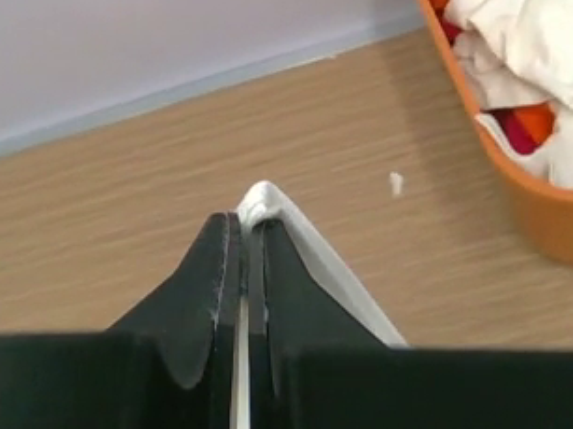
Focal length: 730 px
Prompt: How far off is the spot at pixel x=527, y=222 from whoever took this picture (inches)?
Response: about 23.5 in

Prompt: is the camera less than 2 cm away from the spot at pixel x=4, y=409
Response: no

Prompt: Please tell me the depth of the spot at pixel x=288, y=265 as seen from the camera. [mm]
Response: about 114 mm

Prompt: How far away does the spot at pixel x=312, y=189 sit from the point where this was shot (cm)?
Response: about 75.0 cm

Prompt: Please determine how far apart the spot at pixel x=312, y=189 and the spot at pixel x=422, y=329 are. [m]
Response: about 0.182 m

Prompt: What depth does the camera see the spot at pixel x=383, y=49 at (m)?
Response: about 0.809 m

